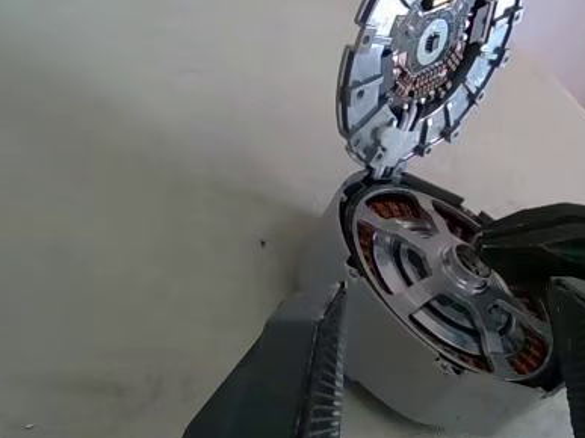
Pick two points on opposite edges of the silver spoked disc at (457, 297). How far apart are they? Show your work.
Actual size ≈ 7.8 cm
Edges: (374, 189), (522, 380)
Apparent size = √((522 − 374)² + (380 − 189)²) = 242 px
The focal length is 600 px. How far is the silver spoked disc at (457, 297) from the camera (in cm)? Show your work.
Distance = focal length × actual size ÷ apparent size = 600 × 7.8 ÷ 242 = 19.3 cm
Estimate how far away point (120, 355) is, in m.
0.138
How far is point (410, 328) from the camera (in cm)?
15.8
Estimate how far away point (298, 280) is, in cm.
18.9
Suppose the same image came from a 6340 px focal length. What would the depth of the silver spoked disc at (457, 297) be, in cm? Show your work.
Distance = focal length × actual size ÷ apparent size = 6340 × 7.8 ÷ 242 = 204.3 cm
